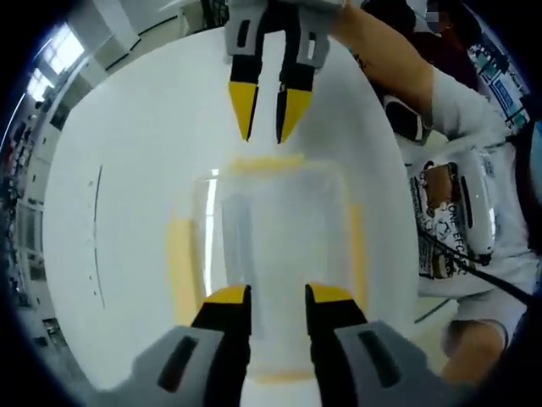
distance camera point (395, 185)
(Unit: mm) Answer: approx. 224 mm
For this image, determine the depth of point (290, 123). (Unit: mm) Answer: approx. 142 mm
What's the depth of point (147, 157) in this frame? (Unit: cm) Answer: approx. 23.6 cm
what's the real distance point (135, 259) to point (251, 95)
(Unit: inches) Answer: approx. 10.8 in
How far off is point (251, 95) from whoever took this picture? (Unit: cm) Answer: approx. 12.0 cm
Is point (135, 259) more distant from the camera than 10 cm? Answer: yes
